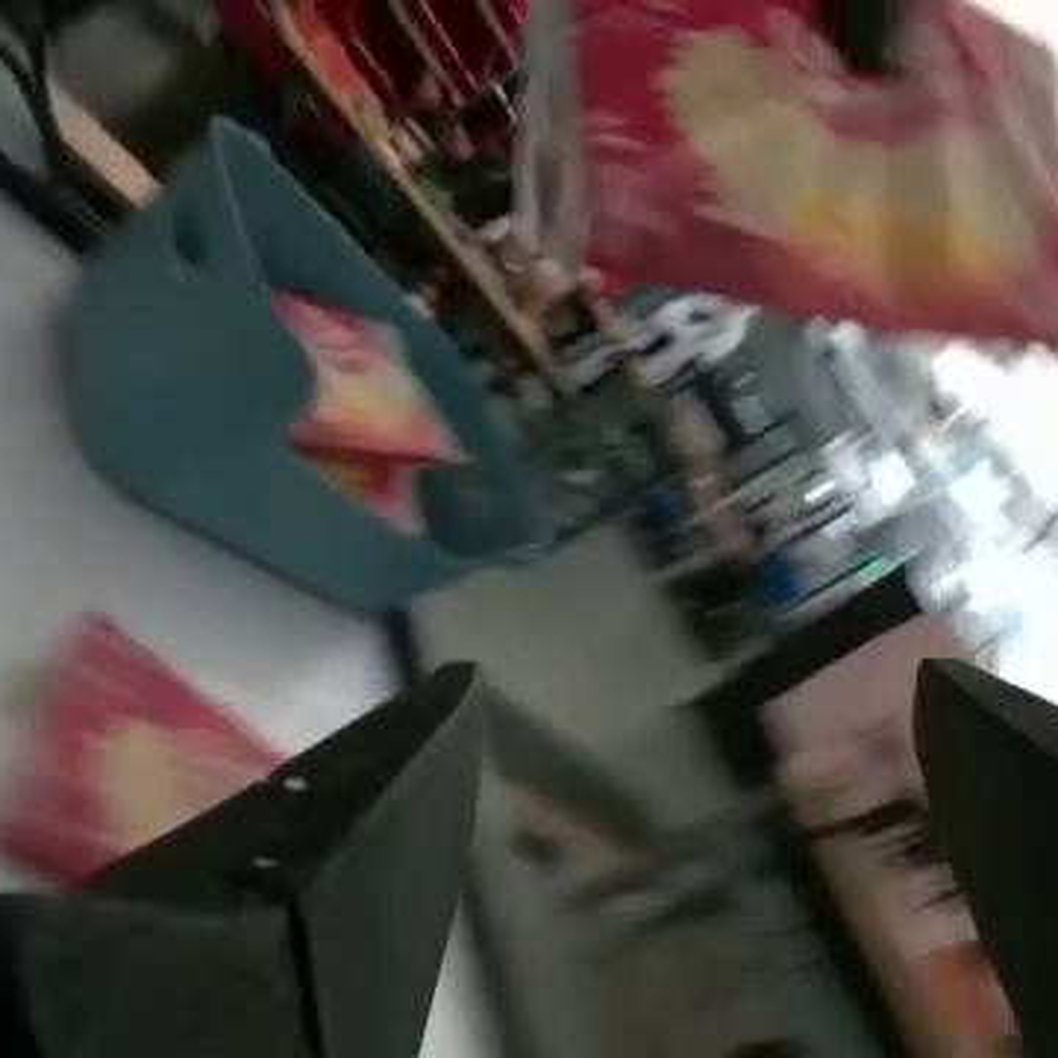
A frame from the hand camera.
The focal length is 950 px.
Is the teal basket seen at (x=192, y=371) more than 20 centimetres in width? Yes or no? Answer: yes
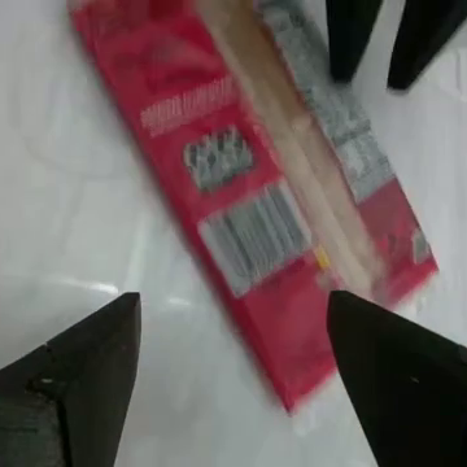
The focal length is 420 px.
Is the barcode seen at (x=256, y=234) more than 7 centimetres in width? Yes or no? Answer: no
